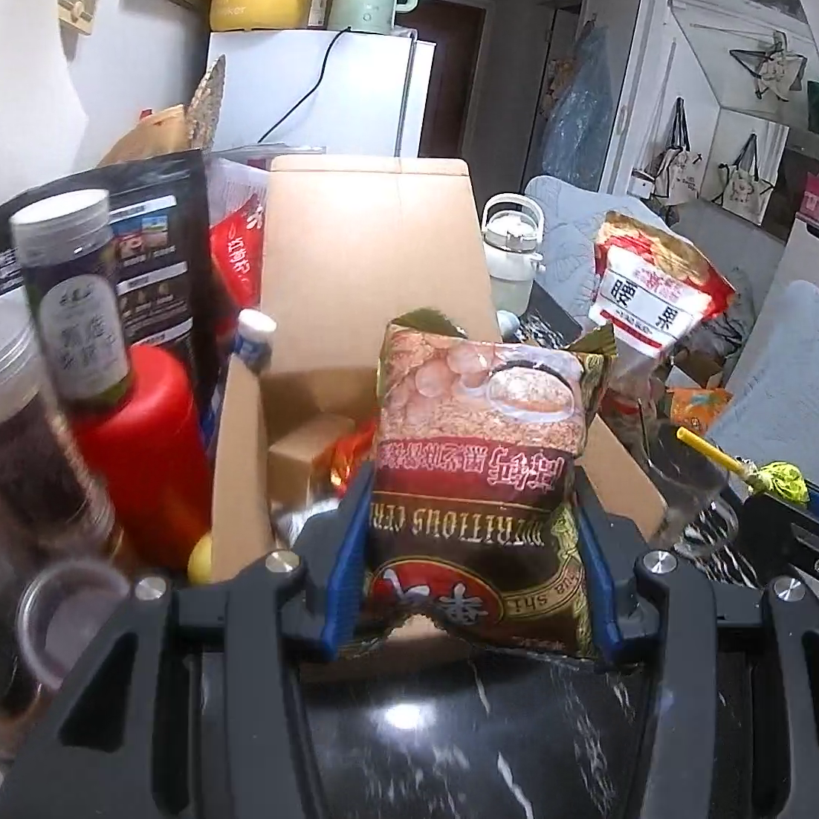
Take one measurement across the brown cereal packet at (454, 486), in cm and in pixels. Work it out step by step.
Real size ≈ 4.3 cm
Edge pixels: (374, 482), (574, 494)
Size in pixels = sqrt((574 - 374)^2 + (494 - 482)^2) = 200 px
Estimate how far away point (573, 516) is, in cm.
9.3
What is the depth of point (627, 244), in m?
0.473
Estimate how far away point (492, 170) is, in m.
3.468
